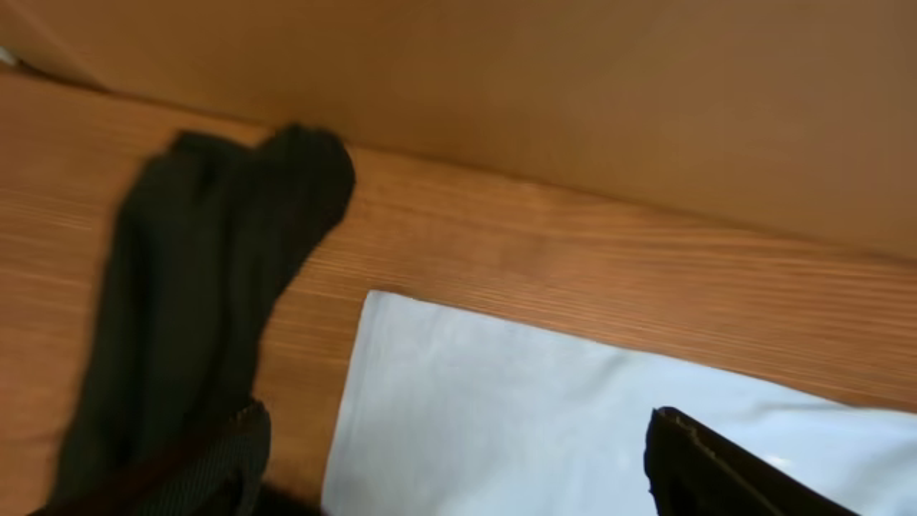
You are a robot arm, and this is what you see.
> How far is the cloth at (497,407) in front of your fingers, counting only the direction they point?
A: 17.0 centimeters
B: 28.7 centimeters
A
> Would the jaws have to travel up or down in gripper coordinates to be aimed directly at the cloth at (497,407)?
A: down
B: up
A
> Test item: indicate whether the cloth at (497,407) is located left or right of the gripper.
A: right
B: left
A
